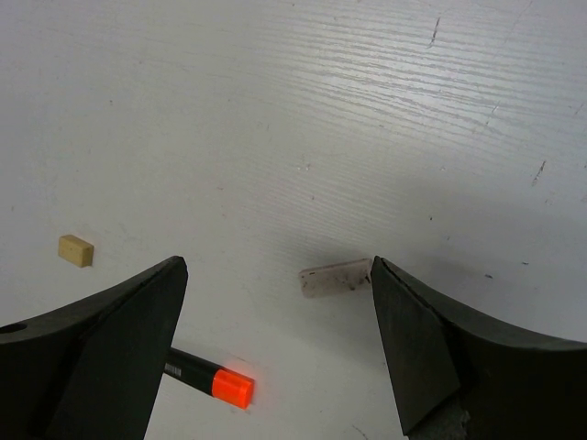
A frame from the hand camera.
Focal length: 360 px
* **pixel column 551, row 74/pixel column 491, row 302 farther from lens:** Pixel column 491, row 302.
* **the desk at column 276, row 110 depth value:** 258 mm.
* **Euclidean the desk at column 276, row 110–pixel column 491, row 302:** 195 mm.
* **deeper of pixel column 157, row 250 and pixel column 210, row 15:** Pixel column 157, row 250.
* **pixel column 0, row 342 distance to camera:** 63 mm.
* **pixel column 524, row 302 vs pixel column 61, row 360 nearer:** Pixel column 61, row 360.
